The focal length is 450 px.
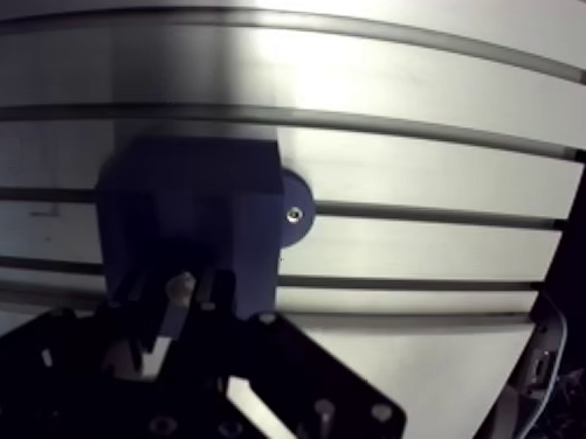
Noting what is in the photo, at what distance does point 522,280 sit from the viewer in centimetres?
28.6

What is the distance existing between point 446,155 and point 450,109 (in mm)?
27

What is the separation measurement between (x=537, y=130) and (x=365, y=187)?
4.44 inches

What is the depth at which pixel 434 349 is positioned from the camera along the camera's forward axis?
0.291m

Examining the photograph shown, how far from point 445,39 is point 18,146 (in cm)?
24.3

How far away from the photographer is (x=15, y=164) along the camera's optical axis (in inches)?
8.70

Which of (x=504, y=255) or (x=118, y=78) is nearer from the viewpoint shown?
(x=118, y=78)

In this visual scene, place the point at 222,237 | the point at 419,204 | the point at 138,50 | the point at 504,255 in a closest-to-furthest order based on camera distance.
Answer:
the point at 222,237 < the point at 138,50 < the point at 419,204 < the point at 504,255

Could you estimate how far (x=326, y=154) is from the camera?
0.773 ft

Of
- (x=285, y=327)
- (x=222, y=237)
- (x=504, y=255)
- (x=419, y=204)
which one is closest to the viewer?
(x=285, y=327)

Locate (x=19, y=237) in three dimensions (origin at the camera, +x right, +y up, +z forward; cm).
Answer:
(-17.0, -1.0, 24.3)

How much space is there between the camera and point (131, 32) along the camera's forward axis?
7.77 inches

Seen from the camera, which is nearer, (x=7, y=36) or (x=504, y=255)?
(x=7, y=36)

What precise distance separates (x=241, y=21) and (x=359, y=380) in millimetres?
176

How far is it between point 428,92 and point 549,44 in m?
0.083

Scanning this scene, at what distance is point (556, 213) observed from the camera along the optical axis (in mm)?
261

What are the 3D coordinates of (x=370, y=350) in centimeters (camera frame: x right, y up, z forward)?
(5.2, -8.7, 28.8)

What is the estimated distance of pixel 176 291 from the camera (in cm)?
16.8

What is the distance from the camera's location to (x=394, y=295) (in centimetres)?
28.2

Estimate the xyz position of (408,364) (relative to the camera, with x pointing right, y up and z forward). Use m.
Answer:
(0.082, -0.102, 0.297)

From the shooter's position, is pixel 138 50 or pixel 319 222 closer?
pixel 138 50

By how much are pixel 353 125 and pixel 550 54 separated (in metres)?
0.126

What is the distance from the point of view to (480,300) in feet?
0.952
